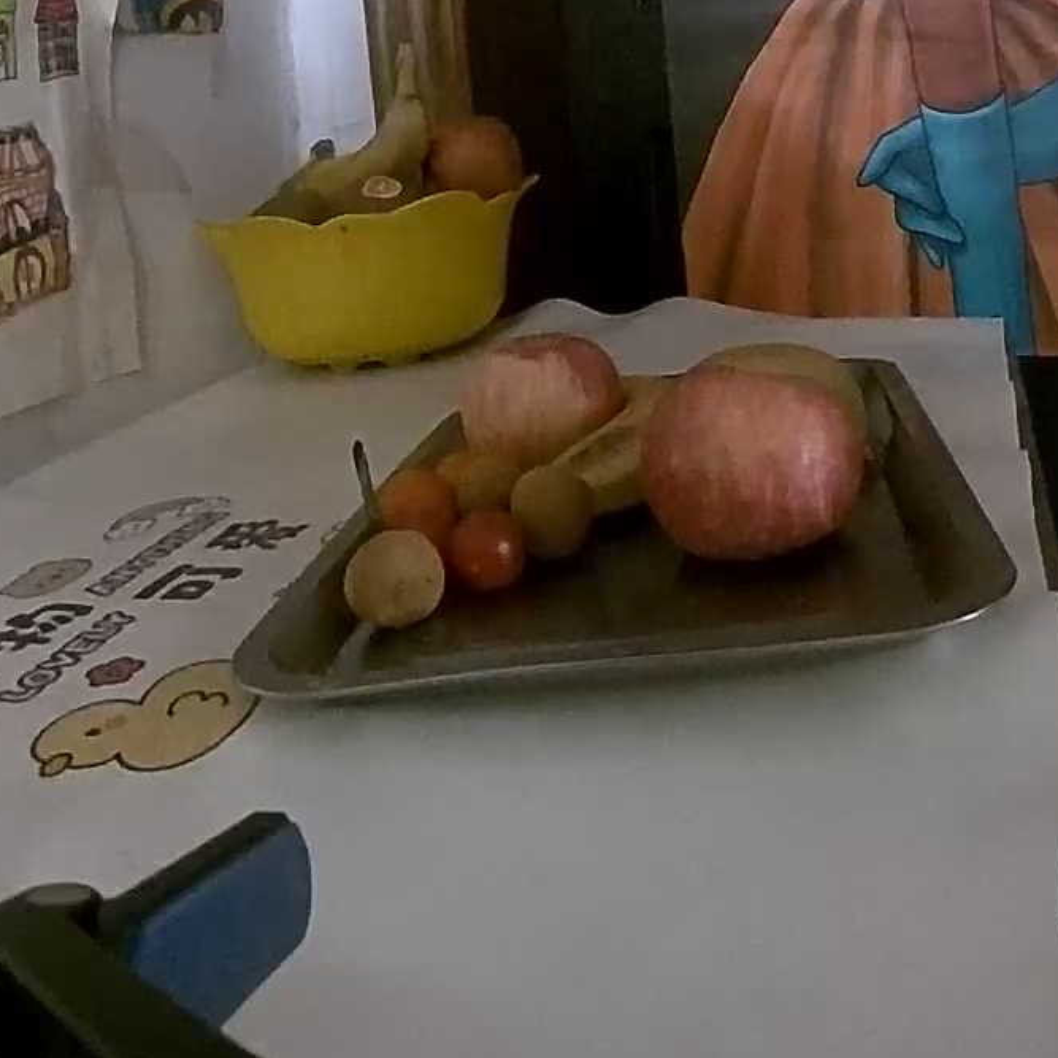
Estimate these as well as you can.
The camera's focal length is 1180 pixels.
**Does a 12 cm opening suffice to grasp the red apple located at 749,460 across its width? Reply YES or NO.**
YES.

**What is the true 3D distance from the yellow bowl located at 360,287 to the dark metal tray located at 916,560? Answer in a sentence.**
Measured point to point, the yellow bowl located at 360,287 and the dark metal tray located at 916,560 are 43.4 cm apart.

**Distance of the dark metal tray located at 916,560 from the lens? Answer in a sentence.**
The distance from the camera to the dark metal tray located at 916,560 is 33.7 cm.

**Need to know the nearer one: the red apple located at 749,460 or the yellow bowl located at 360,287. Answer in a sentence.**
Checking the red apple located at 749,460 against the yellow bowl located at 360,287, the one with less depth is the red apple.

